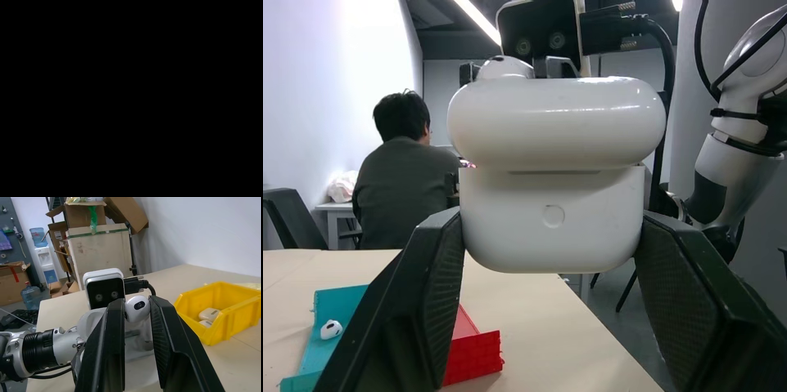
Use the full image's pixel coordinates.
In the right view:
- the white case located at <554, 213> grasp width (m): 0.047
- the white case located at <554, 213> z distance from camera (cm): 8.5
